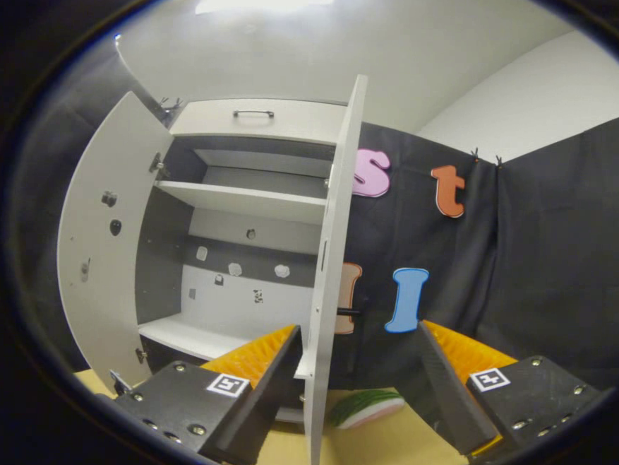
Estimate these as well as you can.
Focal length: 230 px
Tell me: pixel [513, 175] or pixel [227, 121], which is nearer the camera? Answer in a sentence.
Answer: Comparing how far pixel [513, 175] and pixel [227, 121] are from the camera, the nearer is pixel [227, 121].
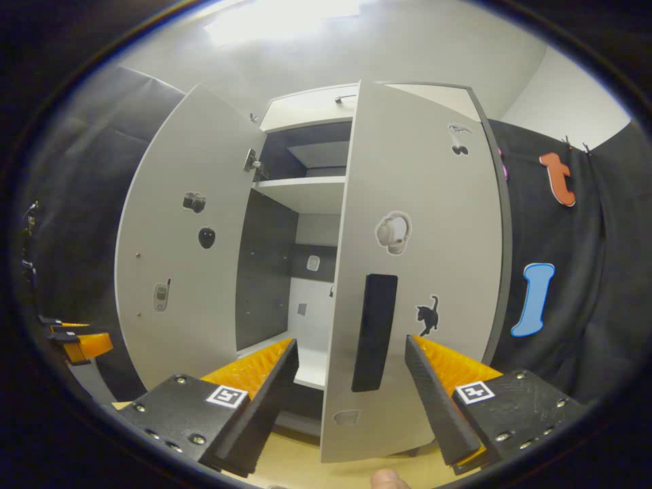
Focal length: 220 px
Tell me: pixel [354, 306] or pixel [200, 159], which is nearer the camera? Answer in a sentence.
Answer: Comparing how far pixel [354, 306] and pixel [200, 159] are from the camera, the nearer is pixel [354, 306].
